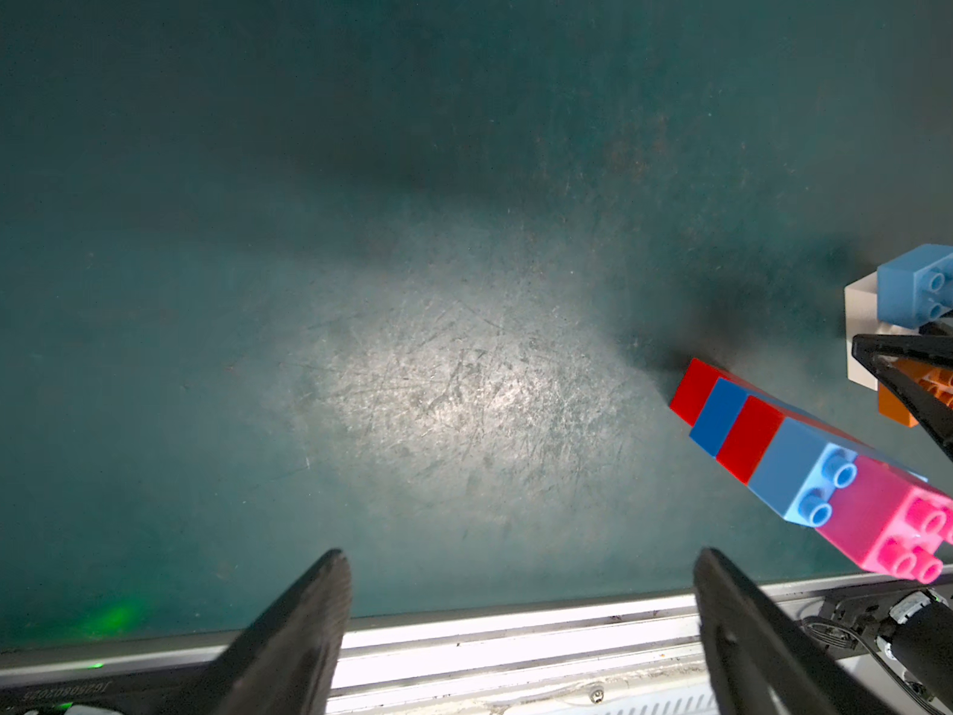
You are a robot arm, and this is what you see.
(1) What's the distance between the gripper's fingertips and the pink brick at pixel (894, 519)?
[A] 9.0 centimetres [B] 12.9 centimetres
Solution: B
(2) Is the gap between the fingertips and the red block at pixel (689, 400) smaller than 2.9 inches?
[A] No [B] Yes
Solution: A
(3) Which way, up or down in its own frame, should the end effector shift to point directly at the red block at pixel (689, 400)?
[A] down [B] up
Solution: A
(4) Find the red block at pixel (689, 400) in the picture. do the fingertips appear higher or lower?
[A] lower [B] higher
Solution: A
